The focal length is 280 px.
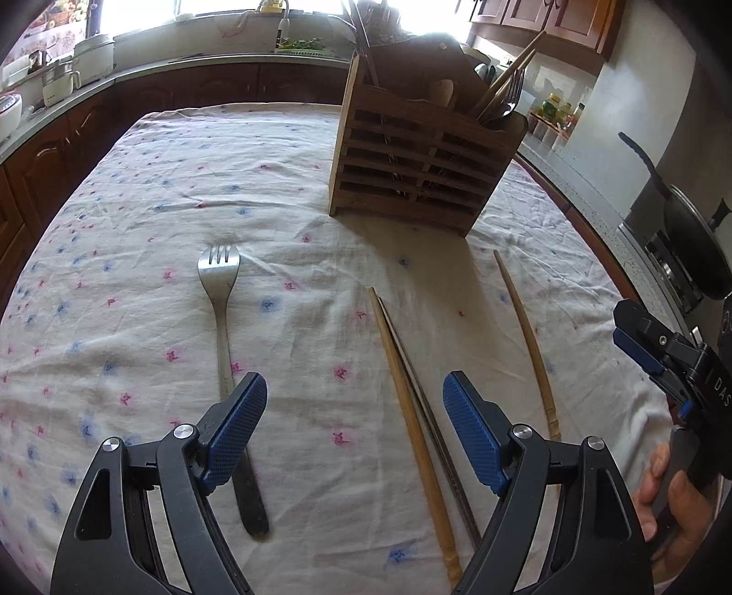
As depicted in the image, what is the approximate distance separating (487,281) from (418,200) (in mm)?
94

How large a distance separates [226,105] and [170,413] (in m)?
0.482

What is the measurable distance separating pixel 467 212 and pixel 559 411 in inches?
7.66

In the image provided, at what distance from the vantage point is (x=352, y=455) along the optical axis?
4.95 inches

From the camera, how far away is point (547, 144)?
744 millimetres

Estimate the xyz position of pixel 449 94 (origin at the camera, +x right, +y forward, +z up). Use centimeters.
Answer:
(7.1, 15.6, 14.9)

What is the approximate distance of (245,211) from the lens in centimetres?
21.5

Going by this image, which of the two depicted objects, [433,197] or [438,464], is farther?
[433,197]

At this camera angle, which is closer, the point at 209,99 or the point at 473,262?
the point at 473,262

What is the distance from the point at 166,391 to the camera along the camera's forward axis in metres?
0.121

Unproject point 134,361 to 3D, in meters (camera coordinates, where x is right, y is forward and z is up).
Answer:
(-0.124, 0.123, -0.035)

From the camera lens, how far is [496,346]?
18.8cm

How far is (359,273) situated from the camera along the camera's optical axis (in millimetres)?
200

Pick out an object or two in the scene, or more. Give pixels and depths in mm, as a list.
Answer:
- floral cloth (137, 192): 206 mm

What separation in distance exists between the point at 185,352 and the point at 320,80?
1.211 meters

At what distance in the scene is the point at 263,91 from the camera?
0.898 m

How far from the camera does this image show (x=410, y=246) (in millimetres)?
233

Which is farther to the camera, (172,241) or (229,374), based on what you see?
(172,241)
